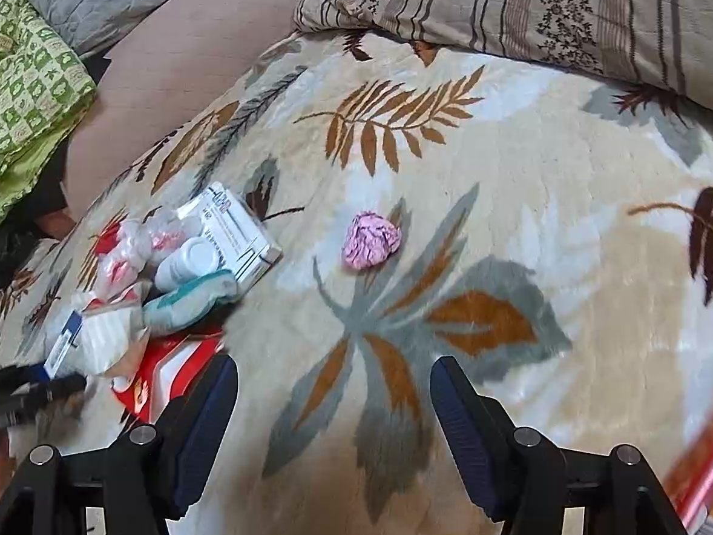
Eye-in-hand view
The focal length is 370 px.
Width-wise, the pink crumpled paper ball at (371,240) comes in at 28mm.
